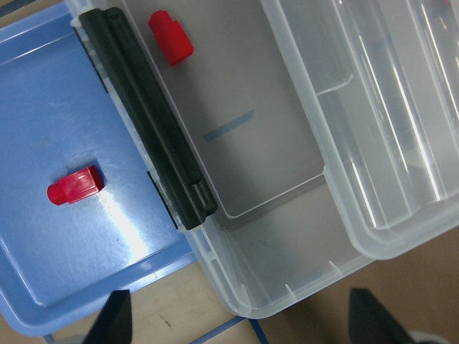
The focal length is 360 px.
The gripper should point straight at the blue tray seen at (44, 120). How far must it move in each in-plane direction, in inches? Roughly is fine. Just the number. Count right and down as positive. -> (-8, -3)
